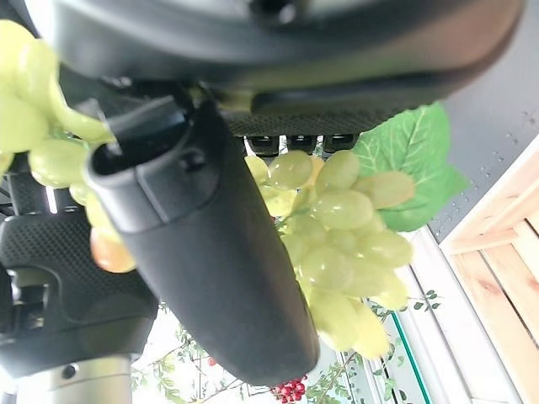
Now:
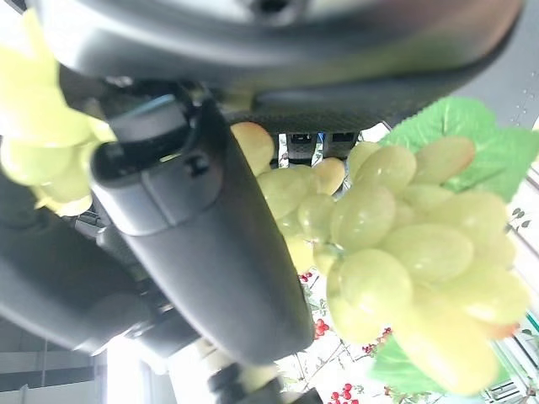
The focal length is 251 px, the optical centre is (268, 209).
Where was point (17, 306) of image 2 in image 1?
out of view
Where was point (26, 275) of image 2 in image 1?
out of view
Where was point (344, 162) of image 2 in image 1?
hidden
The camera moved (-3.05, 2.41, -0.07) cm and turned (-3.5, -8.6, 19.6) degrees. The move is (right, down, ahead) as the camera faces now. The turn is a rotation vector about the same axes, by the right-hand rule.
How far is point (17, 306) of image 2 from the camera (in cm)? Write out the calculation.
Match in image 1: out of view, so can't triangulate
Depth ≈ 8.2 cm
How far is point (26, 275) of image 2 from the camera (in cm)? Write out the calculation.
Match in image 1: out of view, so can't triangulate
Depth ≈ 8.3 cm
